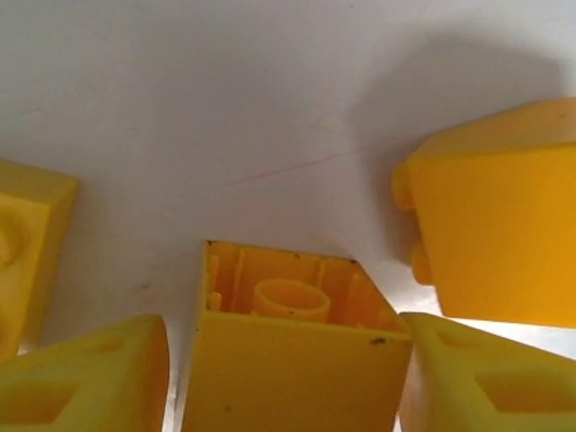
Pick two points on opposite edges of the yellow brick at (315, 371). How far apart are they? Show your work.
Real size ≈ 3.2 cm
Edge pixels: (191, 355), (404, 383)
Apparent size = √((404 - 191)² + (383 - 355)²) = 215 px
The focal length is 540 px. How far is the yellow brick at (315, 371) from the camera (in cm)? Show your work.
Depth = focal length × real size / apparent size = 540 × 3.2 / 215 = 8.0 cm
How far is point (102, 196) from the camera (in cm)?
10.2
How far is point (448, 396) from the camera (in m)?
0.066
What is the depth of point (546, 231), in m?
0.084
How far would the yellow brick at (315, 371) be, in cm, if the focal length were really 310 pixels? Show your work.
Depth = focal length × real size / apparent size = 310 × 3.2 / 215 = 4.6 cm
